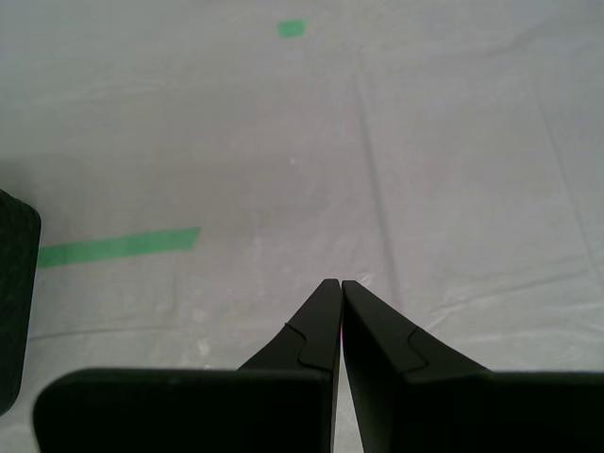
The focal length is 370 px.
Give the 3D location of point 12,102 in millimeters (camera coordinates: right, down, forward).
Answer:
(-292, -124, 356)

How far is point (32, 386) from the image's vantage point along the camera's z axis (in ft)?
0.95

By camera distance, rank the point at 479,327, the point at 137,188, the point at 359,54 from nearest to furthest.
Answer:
the point at 479,327 → the point at 137,188 → the point at 359,54

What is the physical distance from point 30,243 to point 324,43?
32.9 centimetres

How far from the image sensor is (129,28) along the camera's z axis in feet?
1.24

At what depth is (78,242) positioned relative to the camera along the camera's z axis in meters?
0.32

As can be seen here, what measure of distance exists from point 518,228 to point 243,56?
308mm

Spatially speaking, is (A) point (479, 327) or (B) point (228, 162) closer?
(A) point (479, 327)

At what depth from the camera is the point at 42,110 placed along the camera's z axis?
35.3cm

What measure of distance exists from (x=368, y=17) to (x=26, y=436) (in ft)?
1.59

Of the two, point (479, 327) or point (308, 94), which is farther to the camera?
point (308, 94)

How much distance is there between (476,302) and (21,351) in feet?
1.23

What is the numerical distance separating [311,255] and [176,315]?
0.12 meters

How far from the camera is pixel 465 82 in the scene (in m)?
0.35

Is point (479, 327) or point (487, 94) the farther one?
point (487, 94)

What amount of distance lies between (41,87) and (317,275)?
33.3 centimetres

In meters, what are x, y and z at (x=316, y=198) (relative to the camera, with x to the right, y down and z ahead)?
(0.007, -0.026, 0.326)

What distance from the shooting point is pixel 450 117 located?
34.4 cm

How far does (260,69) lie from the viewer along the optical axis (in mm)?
363

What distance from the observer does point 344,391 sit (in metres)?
0.29

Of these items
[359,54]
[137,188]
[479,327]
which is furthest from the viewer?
[359,54]

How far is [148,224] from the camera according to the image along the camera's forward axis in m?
0.32

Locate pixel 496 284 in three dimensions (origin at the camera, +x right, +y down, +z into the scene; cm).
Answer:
(15.9, 4.7, 30.6)
